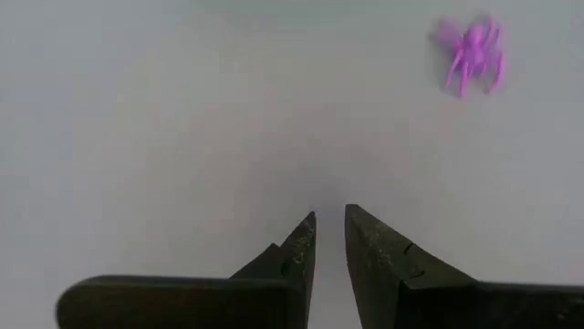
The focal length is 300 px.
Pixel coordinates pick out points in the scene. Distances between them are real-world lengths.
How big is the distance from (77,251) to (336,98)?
11.8 cm

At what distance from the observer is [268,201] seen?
4.61 inches

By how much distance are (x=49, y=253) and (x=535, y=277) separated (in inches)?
7.68

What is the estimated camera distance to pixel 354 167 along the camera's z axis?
0.390 ft

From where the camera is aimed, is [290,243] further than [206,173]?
No

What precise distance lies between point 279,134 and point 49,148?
0.294 feet

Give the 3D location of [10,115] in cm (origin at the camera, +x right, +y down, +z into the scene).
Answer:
(-11.0, -2.0, 11.3)

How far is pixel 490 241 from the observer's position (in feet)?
0.397

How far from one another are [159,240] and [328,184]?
70mm

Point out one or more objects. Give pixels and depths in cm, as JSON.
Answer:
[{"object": "purple spider trinket", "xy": [471, 55], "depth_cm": 12.2}]

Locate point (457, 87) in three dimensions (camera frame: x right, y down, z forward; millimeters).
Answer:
(68, -33, 122)

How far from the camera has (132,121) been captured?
4.54 inches

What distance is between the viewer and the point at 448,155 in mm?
121

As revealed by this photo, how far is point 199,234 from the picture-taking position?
115 millimetres

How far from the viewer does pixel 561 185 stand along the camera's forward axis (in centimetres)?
12.3

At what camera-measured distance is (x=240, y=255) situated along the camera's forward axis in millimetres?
116

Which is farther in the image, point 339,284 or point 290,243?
point 339,284
